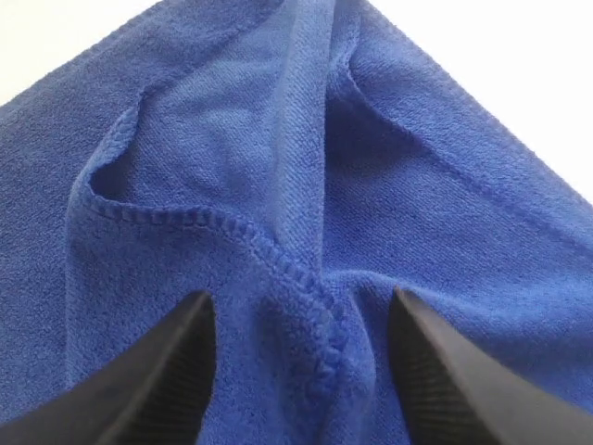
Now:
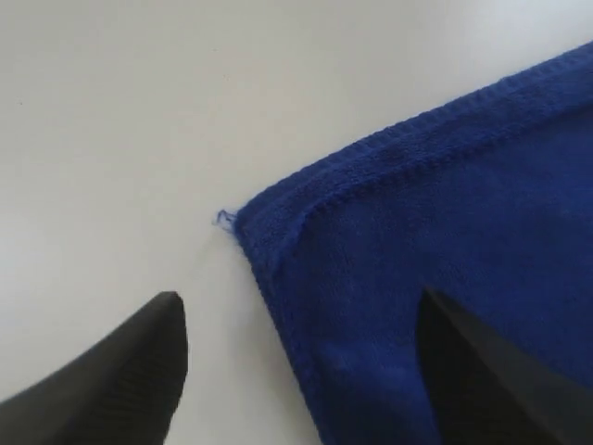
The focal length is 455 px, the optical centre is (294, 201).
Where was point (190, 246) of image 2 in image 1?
out of view
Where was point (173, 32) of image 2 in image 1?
out of view
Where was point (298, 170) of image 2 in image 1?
out of view
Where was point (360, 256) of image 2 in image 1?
out of view
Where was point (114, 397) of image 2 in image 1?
on the gripper
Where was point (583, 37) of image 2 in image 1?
[21, 86]
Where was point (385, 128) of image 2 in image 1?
out of view
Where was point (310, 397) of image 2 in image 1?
out of view
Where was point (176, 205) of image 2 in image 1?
out of view
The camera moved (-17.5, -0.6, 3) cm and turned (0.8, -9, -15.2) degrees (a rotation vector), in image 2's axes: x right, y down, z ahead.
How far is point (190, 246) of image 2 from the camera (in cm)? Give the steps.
Same point in image 1: out of view, so can't triangulate
Depth ≈ 16.1 cm
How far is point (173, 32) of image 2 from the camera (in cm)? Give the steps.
Same point in image 1: out of view, so can't triangulate
Depth ≈ 19.1 cm
